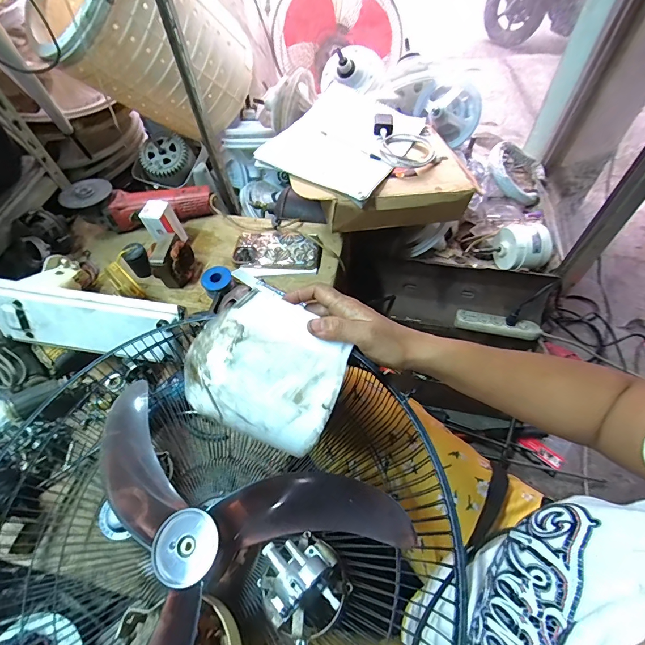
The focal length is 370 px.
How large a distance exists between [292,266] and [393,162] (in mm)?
267

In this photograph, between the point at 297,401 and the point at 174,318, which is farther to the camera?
the point at 174,318

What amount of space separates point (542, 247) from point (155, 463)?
815 mm

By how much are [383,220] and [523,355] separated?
0.389 meters

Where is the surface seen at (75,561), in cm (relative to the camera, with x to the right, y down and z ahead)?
(-29.9, 28.9, 44.8)

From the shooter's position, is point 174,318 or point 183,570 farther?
point 174,318

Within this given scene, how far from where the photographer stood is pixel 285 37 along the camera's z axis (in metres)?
1.265

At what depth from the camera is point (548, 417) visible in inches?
14.86

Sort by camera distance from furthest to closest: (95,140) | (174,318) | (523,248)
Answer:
(95,140) → (523,248) → (174,318)

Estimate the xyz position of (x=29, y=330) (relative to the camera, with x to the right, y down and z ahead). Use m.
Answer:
(-0.437, 0.012, 0.552)

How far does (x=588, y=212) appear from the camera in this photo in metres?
0.898

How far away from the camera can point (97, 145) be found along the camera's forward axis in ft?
2.891

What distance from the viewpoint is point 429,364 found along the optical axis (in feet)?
1.164

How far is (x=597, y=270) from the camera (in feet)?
3.306

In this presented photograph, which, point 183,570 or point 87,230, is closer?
point 183,570

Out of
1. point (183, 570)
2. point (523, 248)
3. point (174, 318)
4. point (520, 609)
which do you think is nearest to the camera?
point (520, 609)

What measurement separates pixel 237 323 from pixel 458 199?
53.9 cm

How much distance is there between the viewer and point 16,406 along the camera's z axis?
0.518 metres

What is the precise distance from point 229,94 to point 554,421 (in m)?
0.859

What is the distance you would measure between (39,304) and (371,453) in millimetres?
499

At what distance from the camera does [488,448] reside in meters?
0.802

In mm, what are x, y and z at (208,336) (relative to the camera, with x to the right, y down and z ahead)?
(-99, 13, 324)

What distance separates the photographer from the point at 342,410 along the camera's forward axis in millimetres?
481
